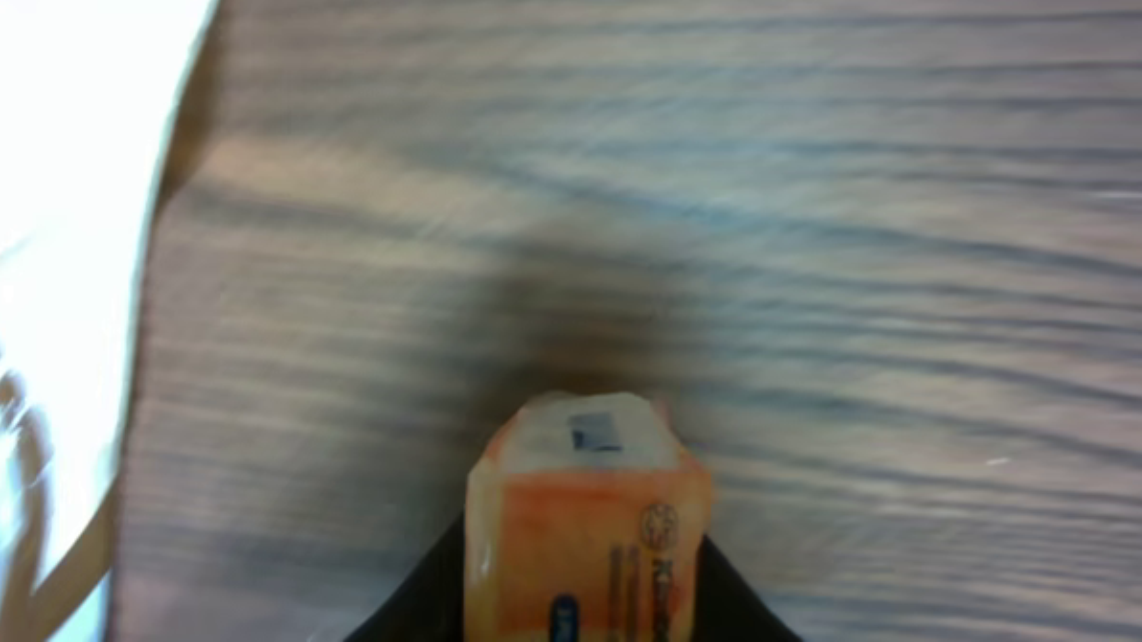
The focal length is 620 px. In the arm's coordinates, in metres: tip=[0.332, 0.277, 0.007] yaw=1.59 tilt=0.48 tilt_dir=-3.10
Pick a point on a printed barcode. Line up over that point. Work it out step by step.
Printed barcode: pixel (594, 432)
Where the gripper would land: (581, 523)
Error right in the picture ~ 0.002 m
Error up in the picture ~ 0.017 m
Picture right, in the arm's axes = (cos(yaw), sin(yaw)) = (cos(1.59), sin(1.59)) = (-0.019, 1.000)
Picture up, in the arm's axes = (-sin(yaw), cos(yaw)) = (-1.000, -0.019)
Move = error right * picture right + error up * picture up = 0.002 * (-0.019, 1.000) + 0.017 * (-1.000, -0.019) = (-0.017, 0.002) m
Goal = tip + move = (0.332, 0.277) + (-0.017, 0.002) = (0.315, 0.279) m
Length of the move = sqrt((-0.017)**2 + 0.002**2) = 0.017 m
Already lined up (within 0.02 m)? 0.017 < 0.02, so yes
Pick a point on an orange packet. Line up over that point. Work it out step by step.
Orange packet: pixel (591, 487)
Where the gripper would land: (581, 523)
Error right in the picture ~ 0.001 m
Error up in the picture ~ 0.013 m
Picture right, in the arm's axes = (cos(yaw), sin(yaw)) = (cos(1.59), sin(1.59)) = (-0.019, 1.000)
Picture up, in the arm's axes = (-sin(yaw), cos(yaw)) = (-1.000, -0.019)
Move = error right * picture right + error up * picture up = 0.001 * (-0.019, 1.000) + 0.013 * (-1.000, -0.019) = (-0.013, 0.001) m
Goal = tip + move = (0.332, 0.277) + (-0.013, 0.001) = (0.319, 0.278) m
Length of the move = sqrt((-0.013)**2 + 0.001**2) = 0.013 m
Already lined up (within 0.02 m)? 0.013 < 0.02, so yes
